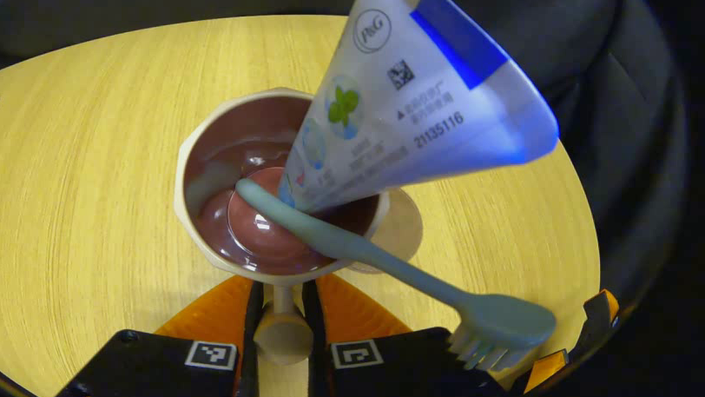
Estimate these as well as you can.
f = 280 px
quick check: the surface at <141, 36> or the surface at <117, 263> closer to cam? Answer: the surface at <117, 263>
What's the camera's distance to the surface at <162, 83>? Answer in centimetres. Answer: ~23.9 cm
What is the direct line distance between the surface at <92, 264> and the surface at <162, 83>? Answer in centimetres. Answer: ~24.3 cm
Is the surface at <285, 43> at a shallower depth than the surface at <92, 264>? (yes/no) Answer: no
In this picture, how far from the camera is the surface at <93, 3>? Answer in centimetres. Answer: ~15.5 cm
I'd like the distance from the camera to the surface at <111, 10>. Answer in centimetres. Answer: ~18.5 cm
